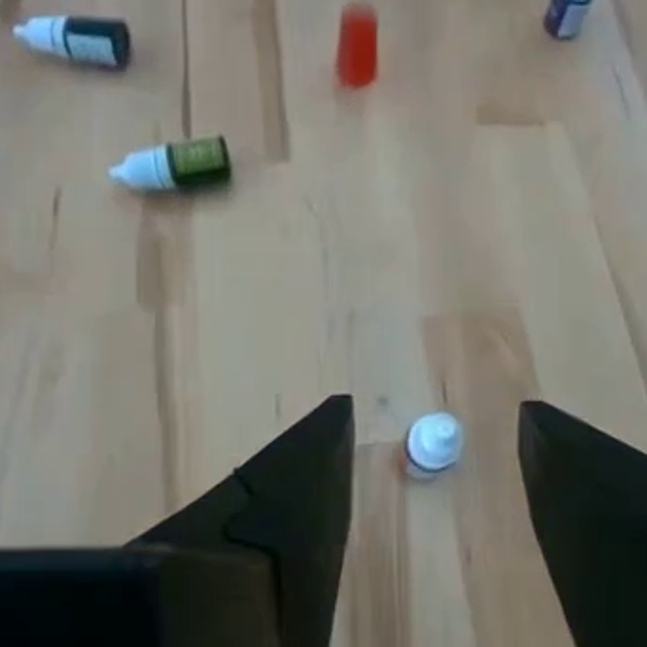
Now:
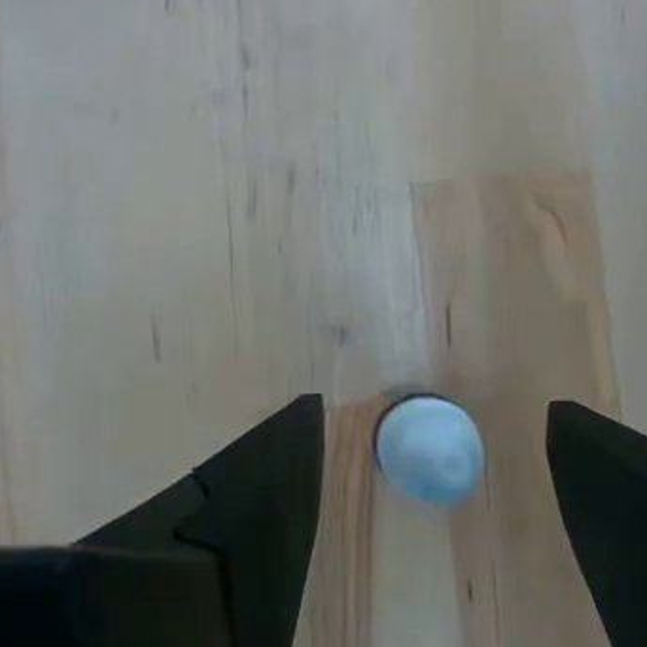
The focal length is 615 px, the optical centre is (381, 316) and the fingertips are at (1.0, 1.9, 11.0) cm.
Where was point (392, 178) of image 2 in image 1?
[408, 315]
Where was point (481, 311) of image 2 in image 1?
[464, 387]
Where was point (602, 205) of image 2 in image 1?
[528, 325]
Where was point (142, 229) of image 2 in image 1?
[270, 348]
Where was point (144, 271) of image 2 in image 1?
[272, 370]
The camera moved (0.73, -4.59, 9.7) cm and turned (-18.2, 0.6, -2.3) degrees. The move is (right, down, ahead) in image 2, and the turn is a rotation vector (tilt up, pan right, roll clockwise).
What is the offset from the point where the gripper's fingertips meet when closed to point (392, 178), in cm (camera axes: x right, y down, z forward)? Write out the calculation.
In image 1: (408, 315)
Lens distortion: small
With the camera's turn undone = (408, 315) rotated by (18.2, -0.6, 2.3) degrees = (407, 114)
Disparity in y = 114 − 178 = -64 px
Pixels from centre = 114 − 316 = -202 px
Depth = (focal length × move down − pixels from centre × move ahead) ÷ disparity = (615 × (-4.59) − (-202) × 9.7) ÷ (-64) = (-2822.85 − (-1959.4)) ÷ (-64) = -863.45 ÷ (-64) = 13.5 cm
Right of the camera = (x − centre x) × depth ÷ focal length = (392 − 381) × 13.5 ÷ 615 = 0.2 cm
Down from the camera = (y − centre y) × depth ÷ focal length = (178 − 316) × 13.5 ÷ 615 = -3.0 cm
From the fingertips = (right, down, depth) − fingertips = (0.2, -3.0, 13.5) − (1.0, 1.9, 11.0) = (-0.8, -4.9, 2.5) cm
Would closing now pinch that exact spot? no
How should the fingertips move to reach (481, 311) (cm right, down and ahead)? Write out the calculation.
In image 1: (464, 387)
Lens distortion: small
With the camera's turn undone = (464, 387) rotated by (18.2, -0.6, 2.3) degrees = (459, 193)
Disparity in y = 193 − 311 = -118 px
Pixels from centre = 193 − 316 = -123 px
Depth = (focal length × move down − pixels from centre × move ahead) ÷ disparity = (615 × (-4.59) − (-123) × 9.7) ÷ (-118) = (-2822.85 − (-1193.1)) ÷ (-118) = -1629.75 ÷ (-118) = 13.8 cm
Right of the camera = (x − centre x) × depth ÷ focal length = (481 − 381) × 13.8 ÷ 615 = 2.2 cm
Down from the camera = (y − centre y) × depth ÷ focal length = (311 − 316) × 13.8 ÷ 615 = -0.1 cm
From the fingertips = (right, down, depth) − fingertips = (2.2, -0.1, 13.8) − (1.0, 1.9, 11.0) = (1.2, -2.0, 2.8) cm
Would closing now pinch that exact spot? no
